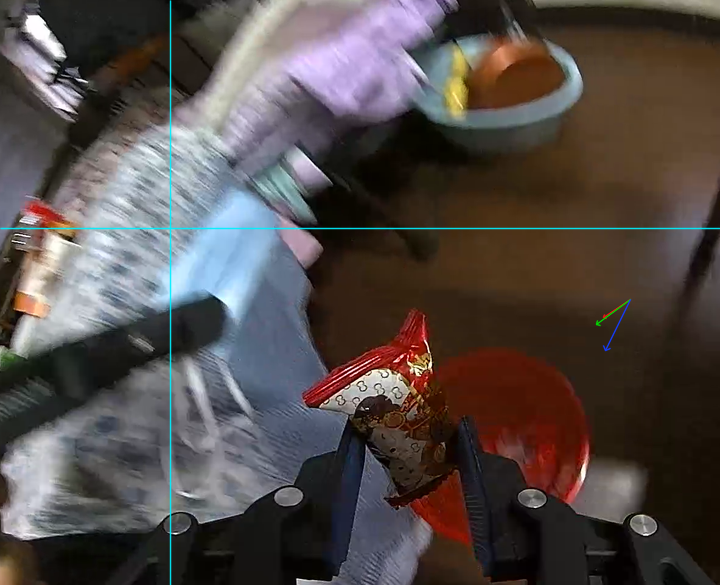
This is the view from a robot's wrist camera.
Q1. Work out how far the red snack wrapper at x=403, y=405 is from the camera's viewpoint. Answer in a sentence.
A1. From where the picture was taken, the red snack wrapper at x=403, y=405 is about 0.110 metres away.

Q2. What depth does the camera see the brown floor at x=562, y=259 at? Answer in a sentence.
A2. Relative to the camera, the brown floor at x=562, y=259 sits at a depth of 0.590 metres.

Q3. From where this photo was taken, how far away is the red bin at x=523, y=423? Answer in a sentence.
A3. The range from the camera to the red bin at x=523, y=423 is 0.453 metres.

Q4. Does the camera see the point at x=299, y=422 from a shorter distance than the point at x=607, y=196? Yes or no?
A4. yes

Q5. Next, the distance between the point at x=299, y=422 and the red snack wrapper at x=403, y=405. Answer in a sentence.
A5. The red snack wrapper at x=403, y=405 lies at a distance from the point at x=299, y=422 of about 0.235 metres.

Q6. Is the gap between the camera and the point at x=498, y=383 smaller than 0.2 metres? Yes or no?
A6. no

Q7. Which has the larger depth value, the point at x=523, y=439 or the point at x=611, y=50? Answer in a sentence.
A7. Of the point at x=523, y=439 and the point at x=611, y=50, the one farther from the camera is the point at x=611, y=50.

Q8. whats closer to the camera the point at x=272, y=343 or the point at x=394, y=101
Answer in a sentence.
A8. Of the point at x=394, y=101 and the point at x=272, y=343, the one nearer the lens is the point at x=272, y=343.

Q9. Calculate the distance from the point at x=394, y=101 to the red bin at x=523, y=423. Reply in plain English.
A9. Straight-line distance, the point at x=394, y=101 to the red bin at x=523, y=423: 0.521 metres.

